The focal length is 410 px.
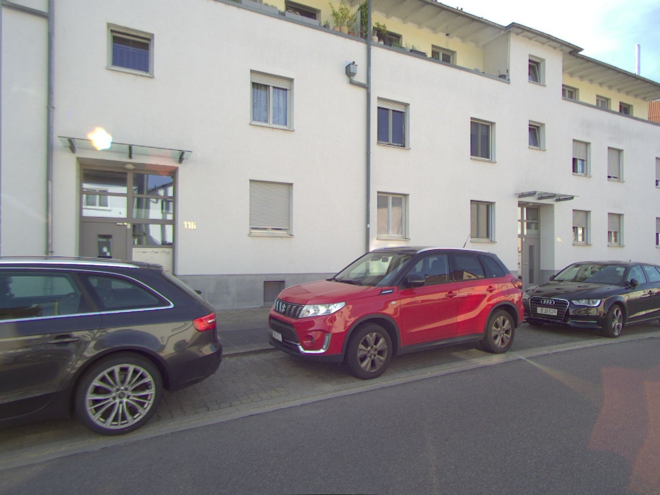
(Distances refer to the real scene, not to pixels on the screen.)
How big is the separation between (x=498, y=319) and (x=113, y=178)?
1098cm

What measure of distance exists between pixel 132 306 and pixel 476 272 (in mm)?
4750

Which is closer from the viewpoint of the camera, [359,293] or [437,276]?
[359,293]

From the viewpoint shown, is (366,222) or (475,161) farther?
(475,161)

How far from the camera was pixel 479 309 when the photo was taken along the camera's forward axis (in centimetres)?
598

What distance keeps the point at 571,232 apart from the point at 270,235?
13.0 meters

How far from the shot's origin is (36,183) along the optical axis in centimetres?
850

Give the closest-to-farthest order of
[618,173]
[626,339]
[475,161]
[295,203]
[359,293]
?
[359,293] → [626,339] → [295,203] → [475,161] → [618,173]

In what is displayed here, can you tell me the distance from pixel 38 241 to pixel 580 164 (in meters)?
18.9

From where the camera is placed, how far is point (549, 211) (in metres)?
15.8

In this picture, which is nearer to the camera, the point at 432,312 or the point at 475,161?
the point at 432,312

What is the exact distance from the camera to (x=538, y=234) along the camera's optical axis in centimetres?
1621

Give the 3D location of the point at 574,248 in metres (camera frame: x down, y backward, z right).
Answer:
(0.07, -16.35, 9.97)

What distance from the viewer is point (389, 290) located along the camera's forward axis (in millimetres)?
5175

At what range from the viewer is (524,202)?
628 inches

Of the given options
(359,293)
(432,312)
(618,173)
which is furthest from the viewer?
(618,173)

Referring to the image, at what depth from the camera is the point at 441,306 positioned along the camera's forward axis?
220 inches

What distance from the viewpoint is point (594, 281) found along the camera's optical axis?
796cm

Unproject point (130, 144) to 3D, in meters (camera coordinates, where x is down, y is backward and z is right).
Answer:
(-2.22, -9.24, -4.47)

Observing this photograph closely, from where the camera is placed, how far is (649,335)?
7.56m

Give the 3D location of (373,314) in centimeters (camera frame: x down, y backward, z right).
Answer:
(82, -517, 56)

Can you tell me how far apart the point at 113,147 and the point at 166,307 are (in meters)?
6.71

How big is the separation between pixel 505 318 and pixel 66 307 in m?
5.82
